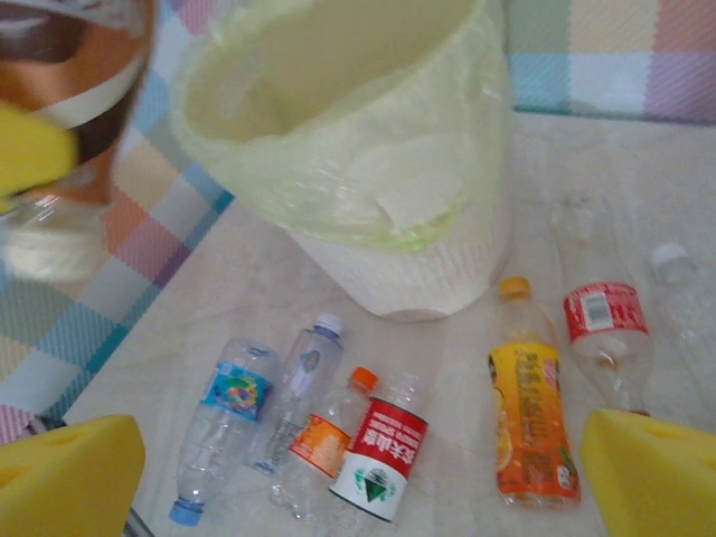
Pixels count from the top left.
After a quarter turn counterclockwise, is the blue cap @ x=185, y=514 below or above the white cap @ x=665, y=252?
Below.

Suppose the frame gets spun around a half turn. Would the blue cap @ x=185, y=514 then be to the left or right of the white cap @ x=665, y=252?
Right.

